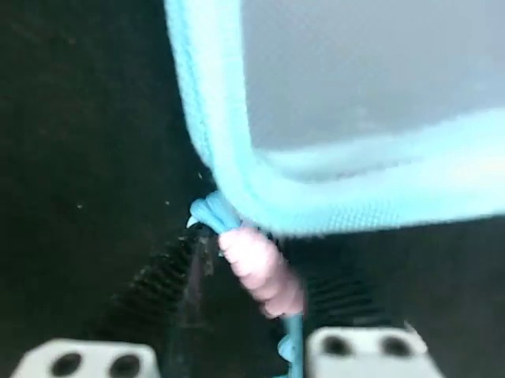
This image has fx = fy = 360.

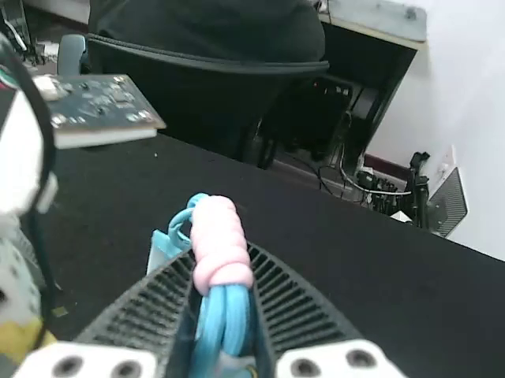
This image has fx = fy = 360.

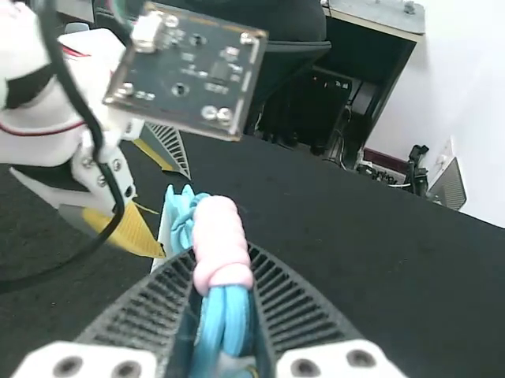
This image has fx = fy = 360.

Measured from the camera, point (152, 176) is 46.9 centimeters away.
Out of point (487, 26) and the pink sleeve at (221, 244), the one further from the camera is point (487, 26).
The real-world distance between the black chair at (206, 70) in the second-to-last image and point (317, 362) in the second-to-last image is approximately 63.0 centimeters.
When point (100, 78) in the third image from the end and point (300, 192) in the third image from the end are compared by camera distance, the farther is point (300, 192) in the third image from the end.
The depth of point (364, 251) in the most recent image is 42.2 centimeters.
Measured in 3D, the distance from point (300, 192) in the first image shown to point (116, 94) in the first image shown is 6.5 centimeters.
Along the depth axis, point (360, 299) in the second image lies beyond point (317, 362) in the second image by 33.2 centimeters.
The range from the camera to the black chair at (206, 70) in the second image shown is 65.0 centimeters.
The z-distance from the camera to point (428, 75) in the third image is 148.1 centimeters.
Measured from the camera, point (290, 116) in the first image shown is 10.9 centimeters away.
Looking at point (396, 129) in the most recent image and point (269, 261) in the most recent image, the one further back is point (396, 129) in the most recent image.
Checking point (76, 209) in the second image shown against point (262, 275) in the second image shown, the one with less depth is point (262, 275) in the second image shown.
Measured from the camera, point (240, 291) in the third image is 10.4 centimeters away.
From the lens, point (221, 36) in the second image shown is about 66.6 centimeters away.
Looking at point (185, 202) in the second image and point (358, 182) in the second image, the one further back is point (358, 182) in the second image.
